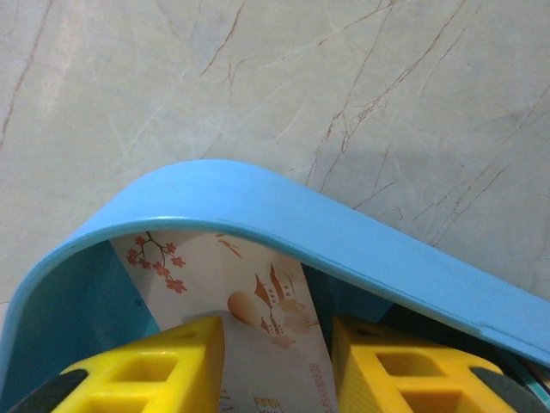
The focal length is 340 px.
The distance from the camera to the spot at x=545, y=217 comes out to 10.4 cm.
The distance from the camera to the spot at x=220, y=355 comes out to 8.9 cm.
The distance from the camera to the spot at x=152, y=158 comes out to 9.4 cm.
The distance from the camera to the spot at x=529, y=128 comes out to 9.3 cm.
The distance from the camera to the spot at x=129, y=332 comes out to 9.7 cm.
